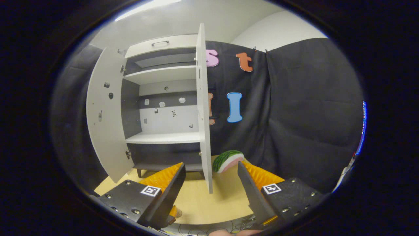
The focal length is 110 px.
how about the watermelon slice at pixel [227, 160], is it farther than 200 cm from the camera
No.
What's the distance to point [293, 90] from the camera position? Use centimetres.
Roughly 72.9 cm.
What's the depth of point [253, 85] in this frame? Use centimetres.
Approximately 96.1 cm.
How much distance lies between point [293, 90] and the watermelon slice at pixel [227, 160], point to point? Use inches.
Straight line: 37.1 in.
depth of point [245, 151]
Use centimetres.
104.1 cm.
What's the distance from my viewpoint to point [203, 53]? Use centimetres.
Approximately 26.3 cm.
